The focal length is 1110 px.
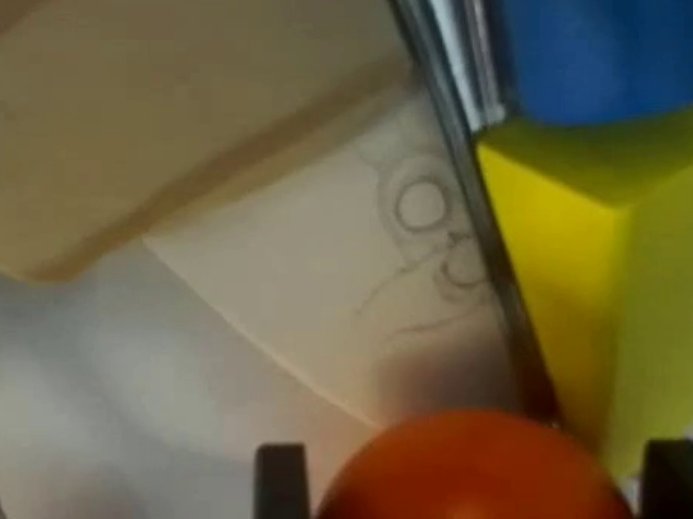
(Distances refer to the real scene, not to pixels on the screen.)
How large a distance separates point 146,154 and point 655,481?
0.283 ft

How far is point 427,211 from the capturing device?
6.99 inches

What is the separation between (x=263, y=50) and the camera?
15.9 cm

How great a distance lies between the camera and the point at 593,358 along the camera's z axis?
17.5 centimetres

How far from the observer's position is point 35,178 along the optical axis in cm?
15.6

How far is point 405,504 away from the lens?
6.16 inches

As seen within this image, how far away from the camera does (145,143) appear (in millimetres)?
159

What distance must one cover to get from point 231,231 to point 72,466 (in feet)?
0.169

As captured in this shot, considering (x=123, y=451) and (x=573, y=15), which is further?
(x=123, y=451)

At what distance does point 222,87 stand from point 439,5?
3.4 centimetres

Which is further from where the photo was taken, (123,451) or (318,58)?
(123,451)

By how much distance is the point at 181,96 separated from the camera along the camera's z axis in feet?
0.518

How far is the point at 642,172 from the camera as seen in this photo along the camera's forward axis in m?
0.163

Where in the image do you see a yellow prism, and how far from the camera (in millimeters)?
(652, 278), 169 millimeters

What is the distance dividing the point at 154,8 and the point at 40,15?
0.050ft

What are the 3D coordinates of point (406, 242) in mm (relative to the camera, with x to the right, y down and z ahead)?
(9, -3, 179)

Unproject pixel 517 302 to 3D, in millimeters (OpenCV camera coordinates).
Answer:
(28, 7, 185)
